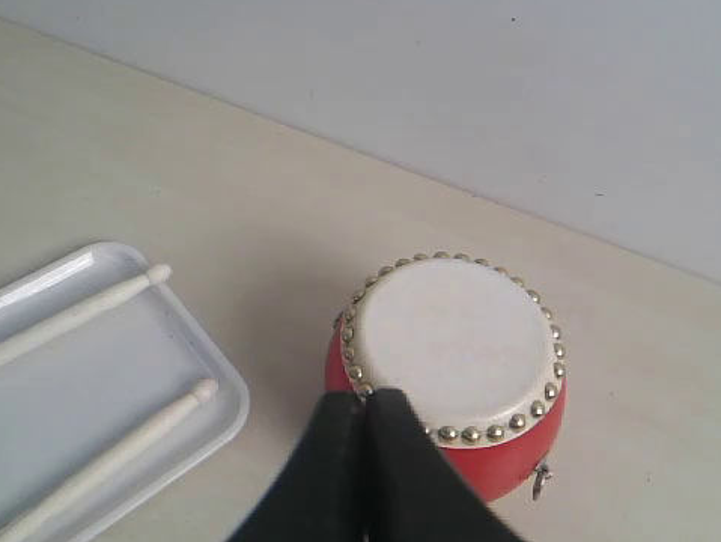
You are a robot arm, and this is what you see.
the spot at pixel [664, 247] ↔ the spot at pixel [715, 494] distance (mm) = 192
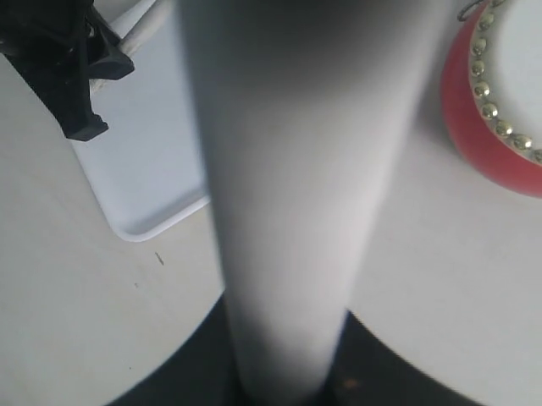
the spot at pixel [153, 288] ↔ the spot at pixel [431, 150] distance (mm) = 262
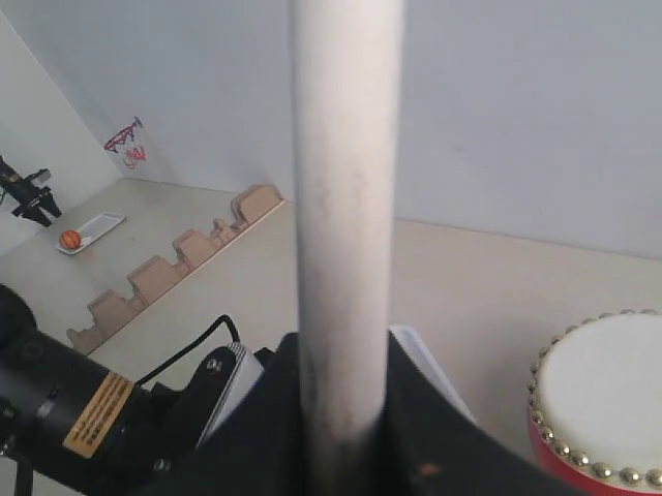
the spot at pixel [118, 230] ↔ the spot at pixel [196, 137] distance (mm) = 360
